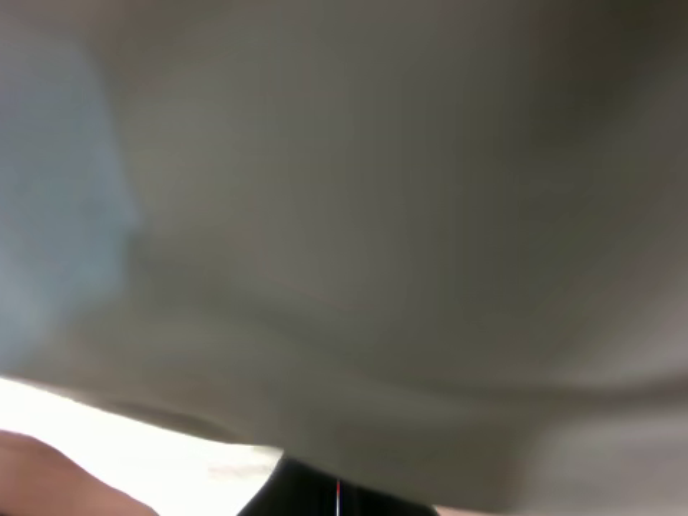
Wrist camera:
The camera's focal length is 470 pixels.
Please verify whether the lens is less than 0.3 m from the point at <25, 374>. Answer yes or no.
Yes.

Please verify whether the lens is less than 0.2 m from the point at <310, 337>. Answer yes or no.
Yes.

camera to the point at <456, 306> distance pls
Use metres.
0.080

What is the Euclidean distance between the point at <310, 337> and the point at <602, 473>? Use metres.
0.075

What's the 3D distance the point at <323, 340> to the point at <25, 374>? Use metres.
0.091

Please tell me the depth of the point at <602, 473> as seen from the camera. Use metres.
0.106

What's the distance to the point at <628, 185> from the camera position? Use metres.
0.062

